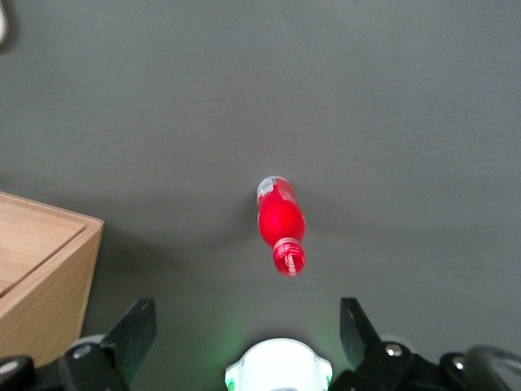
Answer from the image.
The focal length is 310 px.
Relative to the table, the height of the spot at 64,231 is 48 mm.
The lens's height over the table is 417 mm.
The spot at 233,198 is 0 mm above the table.
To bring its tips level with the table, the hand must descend 287 mm.
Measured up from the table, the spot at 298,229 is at 123 mm.
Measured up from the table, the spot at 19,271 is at 136 mm.
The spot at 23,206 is 20 mm above the table.
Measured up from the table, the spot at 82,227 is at 25 mm.
